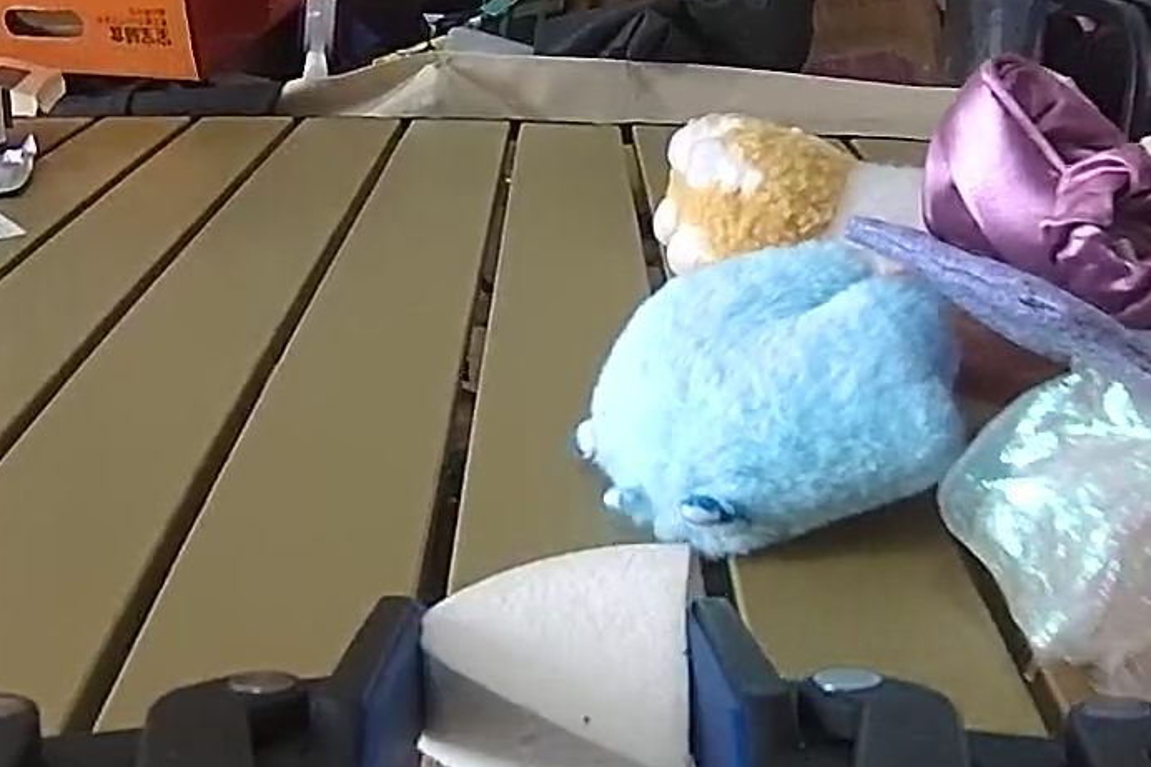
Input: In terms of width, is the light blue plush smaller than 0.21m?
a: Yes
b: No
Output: a
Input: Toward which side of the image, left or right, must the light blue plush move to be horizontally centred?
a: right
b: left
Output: b
